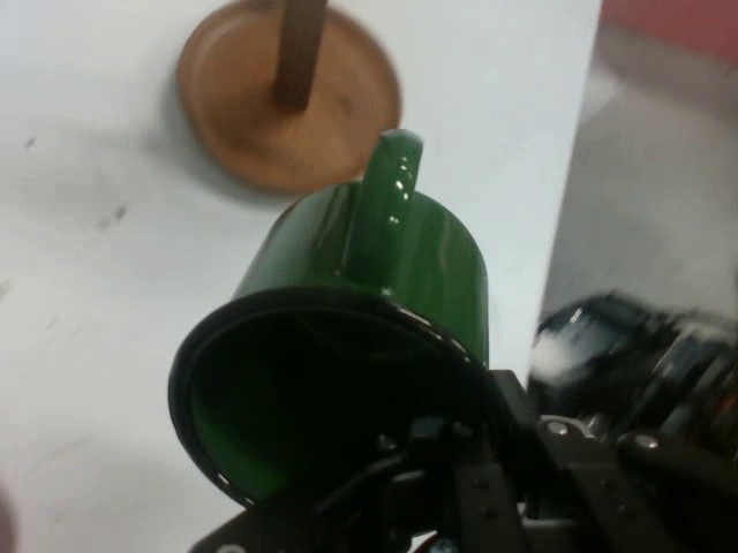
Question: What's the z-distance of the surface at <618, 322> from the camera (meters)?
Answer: About 0.920 m.

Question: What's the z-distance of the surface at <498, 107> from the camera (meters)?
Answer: About 0.510 m.

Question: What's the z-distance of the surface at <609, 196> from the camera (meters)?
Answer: About 1.165 m.

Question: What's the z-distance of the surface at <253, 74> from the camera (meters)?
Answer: About 0.468 m.

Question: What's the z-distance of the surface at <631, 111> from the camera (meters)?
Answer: About 1.223 m.

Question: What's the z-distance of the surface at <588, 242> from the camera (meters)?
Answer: About 1.134 m.

